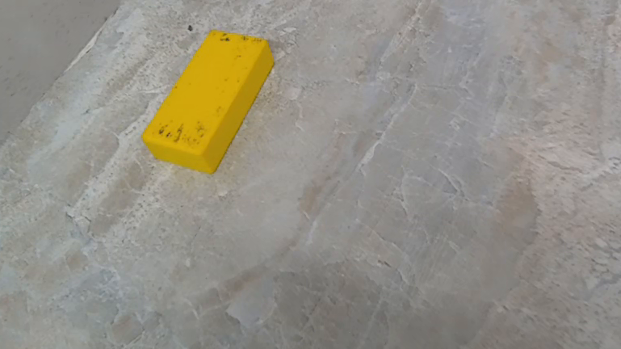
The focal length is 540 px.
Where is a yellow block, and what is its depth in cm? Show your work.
Position in the image: (210, 106)
Edges: (173, 163), (245, 36)
Size in the image = √((245 - 173)² + (163 - 36)²) = 146 px
Physical size ≈ 6.2 cm
Distance from the camera = focal length · physical size / size in the image = 540 · 6.2 / 146 = 22.9 cm
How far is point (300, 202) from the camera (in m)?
0.21
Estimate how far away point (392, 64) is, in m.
0.24
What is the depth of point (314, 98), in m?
0.24
